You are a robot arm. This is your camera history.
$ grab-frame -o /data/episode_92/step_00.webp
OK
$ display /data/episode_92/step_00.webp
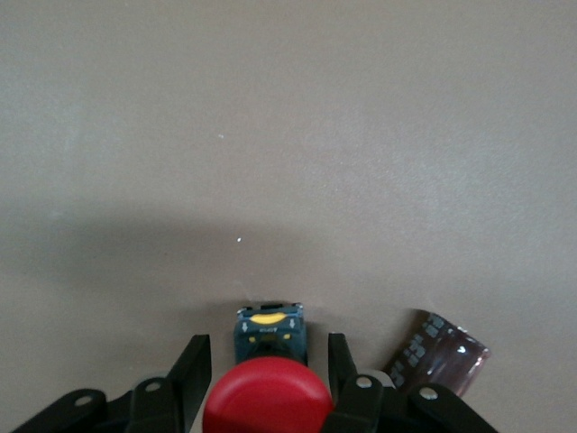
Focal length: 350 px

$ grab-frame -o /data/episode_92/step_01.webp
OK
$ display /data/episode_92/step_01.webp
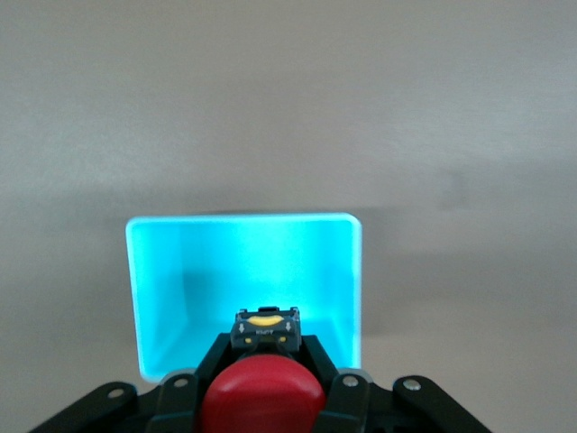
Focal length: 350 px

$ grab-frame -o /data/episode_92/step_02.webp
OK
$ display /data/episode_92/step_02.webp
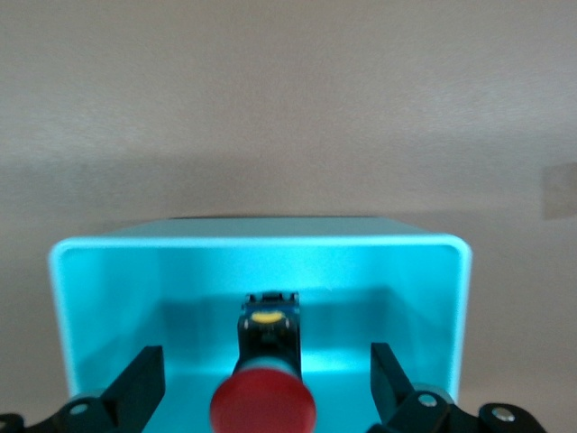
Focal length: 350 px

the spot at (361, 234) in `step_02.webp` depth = 12.3 centimeters
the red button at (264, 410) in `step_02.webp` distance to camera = 11.8 centimeters
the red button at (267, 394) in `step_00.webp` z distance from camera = 10.0 centimeters
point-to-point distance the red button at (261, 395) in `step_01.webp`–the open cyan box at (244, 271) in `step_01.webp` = 18.3 centimeters
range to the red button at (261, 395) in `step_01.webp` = 10.4 centimeters
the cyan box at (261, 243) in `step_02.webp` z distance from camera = 11.7 centimeters
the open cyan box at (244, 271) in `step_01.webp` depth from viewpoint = 28.5 centimeters
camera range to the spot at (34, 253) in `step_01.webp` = 28.5 centimeters
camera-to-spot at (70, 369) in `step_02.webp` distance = 12.0 centimeters
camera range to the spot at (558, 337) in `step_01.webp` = 29.2 centimeters
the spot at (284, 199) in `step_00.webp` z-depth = 17.0 centimeters
